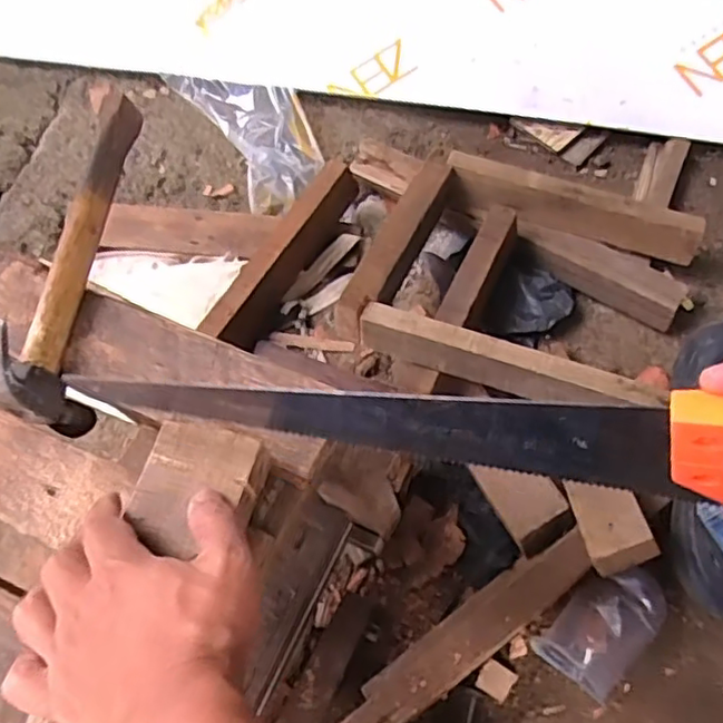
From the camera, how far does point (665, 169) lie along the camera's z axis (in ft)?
3.081

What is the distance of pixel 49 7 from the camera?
1.204 m

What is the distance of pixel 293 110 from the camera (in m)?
1.021

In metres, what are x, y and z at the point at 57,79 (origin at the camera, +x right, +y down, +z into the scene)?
(-0.466, -0.443, 1.145)

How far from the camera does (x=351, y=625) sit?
0.733 metres

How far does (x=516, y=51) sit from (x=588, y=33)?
113 millimetres

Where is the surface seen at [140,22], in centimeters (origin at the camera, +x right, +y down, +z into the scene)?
(-34.1, -53.7, 113.7)

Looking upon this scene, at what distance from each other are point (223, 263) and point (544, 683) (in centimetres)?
62.7

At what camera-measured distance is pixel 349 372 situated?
861 millimetres

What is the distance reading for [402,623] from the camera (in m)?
0.768

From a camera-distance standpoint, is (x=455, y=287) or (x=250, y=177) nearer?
(x=455, y=287)

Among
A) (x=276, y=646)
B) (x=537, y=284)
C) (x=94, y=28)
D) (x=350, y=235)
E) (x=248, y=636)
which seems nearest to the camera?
(x=248, y=636)

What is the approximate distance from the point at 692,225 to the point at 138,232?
2.394 feet

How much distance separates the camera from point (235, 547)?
13.50 inches

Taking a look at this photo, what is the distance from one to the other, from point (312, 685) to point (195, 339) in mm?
403

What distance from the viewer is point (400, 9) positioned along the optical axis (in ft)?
3.266

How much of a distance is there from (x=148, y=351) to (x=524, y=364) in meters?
0.368

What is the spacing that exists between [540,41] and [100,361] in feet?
2.658

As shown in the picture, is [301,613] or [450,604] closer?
[301,613]

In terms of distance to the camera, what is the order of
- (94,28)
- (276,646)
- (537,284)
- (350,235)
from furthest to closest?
(94,28)
(350,235)
(537,284)
(276,646)

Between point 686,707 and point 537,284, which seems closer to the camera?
point 686,707

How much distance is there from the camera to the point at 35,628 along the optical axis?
0.360 m

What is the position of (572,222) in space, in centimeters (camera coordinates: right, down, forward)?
(26.9, -17.7, 83.8)
